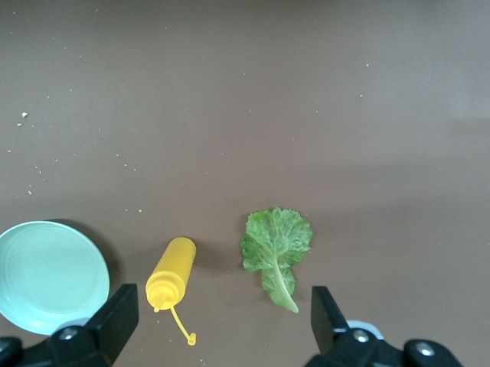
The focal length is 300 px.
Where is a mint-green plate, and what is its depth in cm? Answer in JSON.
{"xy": [53, 269], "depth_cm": 49.2}
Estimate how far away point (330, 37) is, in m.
0.441
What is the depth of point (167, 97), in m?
0.452
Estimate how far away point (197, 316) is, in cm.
51.7
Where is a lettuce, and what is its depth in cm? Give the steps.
Location: (278, 236)
Opposite edges: (267, 290), (282, 209)
Span in the image = √((282 − 267)² + (290 − 209)²) = 82 px
Real span ≈ 13.7 cm
Distance from the camera = focal length × real span ÷ span in the image = 300 × 13.7 ÷ 82 = 50.1 cm
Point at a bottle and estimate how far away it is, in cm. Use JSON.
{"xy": [167, 280], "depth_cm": 34.9}
